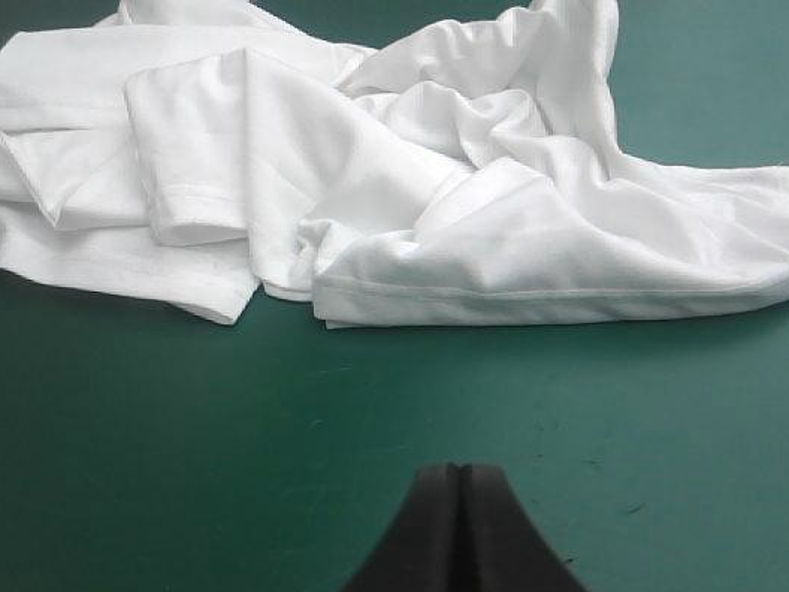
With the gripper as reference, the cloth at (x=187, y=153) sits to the left.
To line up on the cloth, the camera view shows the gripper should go up.
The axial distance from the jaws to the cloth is 28.9 centimeters.
